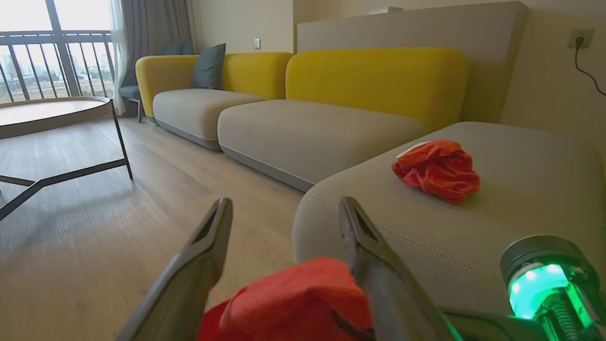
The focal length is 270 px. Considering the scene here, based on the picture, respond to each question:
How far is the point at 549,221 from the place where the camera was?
19.09 inches

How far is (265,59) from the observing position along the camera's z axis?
2.104 meters

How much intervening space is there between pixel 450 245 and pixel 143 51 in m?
3.610

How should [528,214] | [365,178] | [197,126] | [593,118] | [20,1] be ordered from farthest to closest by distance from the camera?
[20,1]
[197,126]
[593,118]
[365,178]
[528,214]

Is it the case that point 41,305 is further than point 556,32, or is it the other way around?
point 556,32

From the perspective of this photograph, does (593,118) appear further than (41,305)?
Yes

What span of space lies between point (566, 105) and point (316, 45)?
151.0cm

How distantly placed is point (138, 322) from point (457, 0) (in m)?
2.118

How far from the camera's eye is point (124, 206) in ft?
4.073

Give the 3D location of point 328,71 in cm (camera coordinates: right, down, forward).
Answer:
(15.7, -61.8, 170.2)

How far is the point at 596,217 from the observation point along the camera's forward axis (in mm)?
521

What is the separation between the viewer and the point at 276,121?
1.354 meters

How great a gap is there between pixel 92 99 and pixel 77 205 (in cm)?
55.4

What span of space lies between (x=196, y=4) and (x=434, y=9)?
2860 millimetres

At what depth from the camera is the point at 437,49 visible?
1281 millimetres

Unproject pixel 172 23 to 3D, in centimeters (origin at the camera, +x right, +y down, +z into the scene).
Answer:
(-156.1, -175.9, 316.7)

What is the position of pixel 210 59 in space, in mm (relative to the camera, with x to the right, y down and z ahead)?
(-855, -1026, 2476)

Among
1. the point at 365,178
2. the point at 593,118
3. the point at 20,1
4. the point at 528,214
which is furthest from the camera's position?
the point at 20,1

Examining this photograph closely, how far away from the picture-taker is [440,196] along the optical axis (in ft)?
1.780

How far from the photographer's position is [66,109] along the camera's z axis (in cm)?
107.2

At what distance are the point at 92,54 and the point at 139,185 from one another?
243.3 centimetres

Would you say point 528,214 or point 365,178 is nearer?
point 528,214

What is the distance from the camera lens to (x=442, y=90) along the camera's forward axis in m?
1.269
